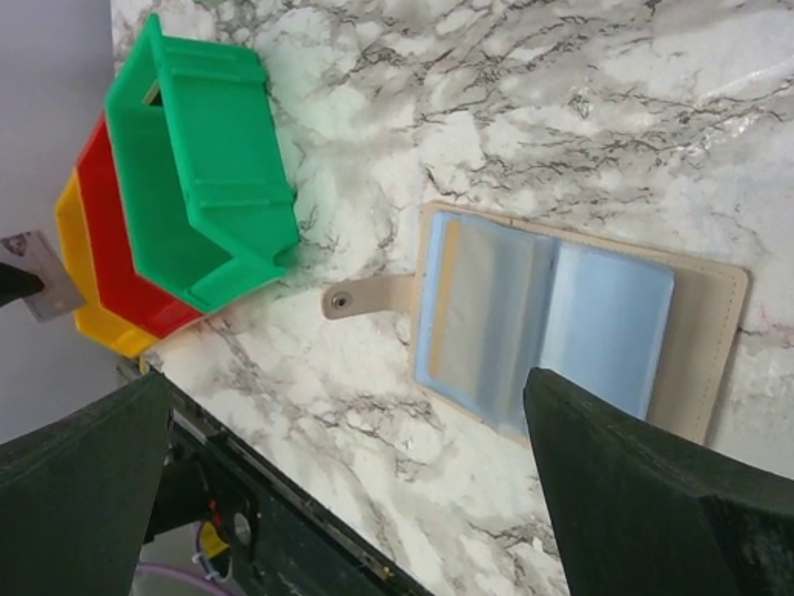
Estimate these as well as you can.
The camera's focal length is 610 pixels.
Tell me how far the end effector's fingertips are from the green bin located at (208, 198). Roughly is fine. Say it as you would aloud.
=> Twenty-five centimetres
